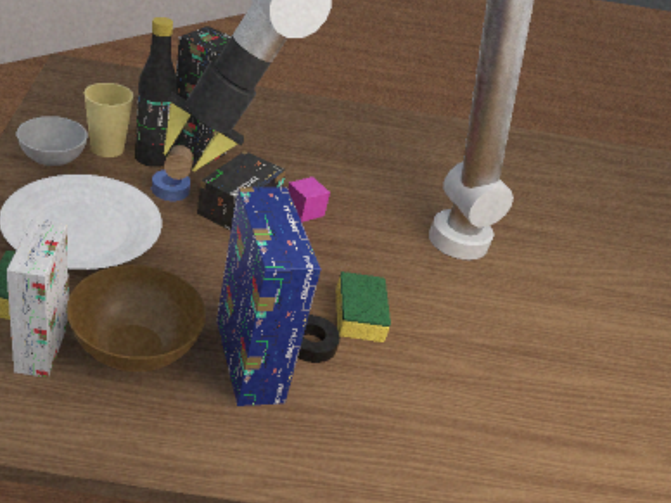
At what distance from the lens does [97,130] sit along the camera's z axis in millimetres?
1210

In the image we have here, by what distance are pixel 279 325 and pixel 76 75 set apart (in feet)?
2.82

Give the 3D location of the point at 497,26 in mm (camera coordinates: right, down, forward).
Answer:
(191, -272, 1004)

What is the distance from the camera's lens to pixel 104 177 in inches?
45.71

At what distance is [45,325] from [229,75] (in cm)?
34.4

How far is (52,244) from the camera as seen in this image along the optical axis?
0.81 meters

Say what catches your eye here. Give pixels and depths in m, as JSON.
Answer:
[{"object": "sponge", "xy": [362, 306], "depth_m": 1.030}, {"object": "plate", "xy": [92, 216], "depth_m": 1.107}, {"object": "bowl", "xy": [52, 139], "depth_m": 1.232}]

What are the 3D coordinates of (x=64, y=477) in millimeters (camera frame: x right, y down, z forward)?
(-280, 235, 770)

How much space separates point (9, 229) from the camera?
1.02 m

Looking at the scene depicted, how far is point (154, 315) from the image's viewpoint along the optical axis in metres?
0.96

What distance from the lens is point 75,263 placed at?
1.00 meters

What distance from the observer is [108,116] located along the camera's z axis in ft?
3.91

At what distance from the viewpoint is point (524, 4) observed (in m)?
0.98
